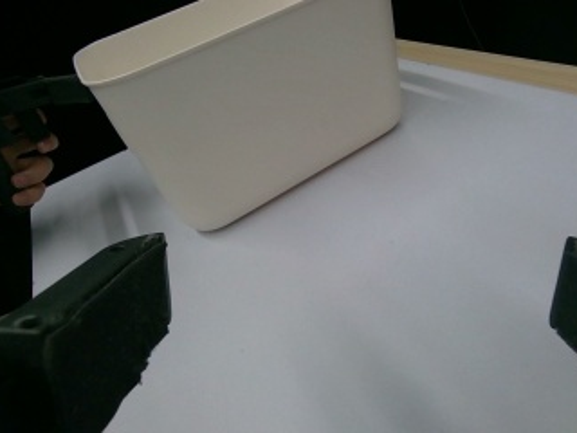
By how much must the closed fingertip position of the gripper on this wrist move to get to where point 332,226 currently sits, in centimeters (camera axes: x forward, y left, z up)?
(19.7, -1.7, -0.1)

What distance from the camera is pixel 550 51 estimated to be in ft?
3.850

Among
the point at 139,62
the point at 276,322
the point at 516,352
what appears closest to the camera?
the point at 516,352

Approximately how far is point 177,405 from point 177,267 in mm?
122

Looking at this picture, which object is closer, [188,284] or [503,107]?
[188,284]

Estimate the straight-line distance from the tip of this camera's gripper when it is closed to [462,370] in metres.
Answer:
0.130

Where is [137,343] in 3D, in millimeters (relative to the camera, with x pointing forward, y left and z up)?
(78, 29, -25)

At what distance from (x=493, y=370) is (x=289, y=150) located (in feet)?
0.723

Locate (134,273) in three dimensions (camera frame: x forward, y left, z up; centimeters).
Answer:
(7.8, 3.0, -1.1)

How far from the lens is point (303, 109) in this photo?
1.047ft

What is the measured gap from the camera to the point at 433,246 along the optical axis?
0.261m

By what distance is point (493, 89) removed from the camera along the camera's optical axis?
0.383 m

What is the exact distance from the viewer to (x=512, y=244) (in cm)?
24.0

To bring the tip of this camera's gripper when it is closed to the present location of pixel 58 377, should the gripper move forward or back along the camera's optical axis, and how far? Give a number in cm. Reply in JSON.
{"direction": "back", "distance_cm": 5.2}

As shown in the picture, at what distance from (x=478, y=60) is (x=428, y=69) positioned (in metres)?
0.058

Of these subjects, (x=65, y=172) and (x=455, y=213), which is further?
(x=65, y=172)

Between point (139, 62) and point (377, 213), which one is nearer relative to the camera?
point (377, 213)

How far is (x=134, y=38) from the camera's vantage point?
401 mm

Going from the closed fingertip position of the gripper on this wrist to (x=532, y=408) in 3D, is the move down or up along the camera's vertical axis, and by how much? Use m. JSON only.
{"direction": "down", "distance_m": 0.082}

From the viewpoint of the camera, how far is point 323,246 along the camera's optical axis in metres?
0.296

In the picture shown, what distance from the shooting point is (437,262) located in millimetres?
249

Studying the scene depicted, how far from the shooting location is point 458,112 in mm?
372

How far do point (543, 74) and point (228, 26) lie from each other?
1.115 feet

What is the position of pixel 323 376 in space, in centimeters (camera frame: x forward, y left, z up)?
(21.7, -2.0, -8.9)

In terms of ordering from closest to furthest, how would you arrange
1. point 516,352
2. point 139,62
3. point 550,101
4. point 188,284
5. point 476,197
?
1. point 516,352
2. point 476,197
3. point 188,284
4. point 550,101
5. point 139,62

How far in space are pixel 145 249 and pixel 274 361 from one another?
0.172 m

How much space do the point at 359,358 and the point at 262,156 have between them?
0.580 feet
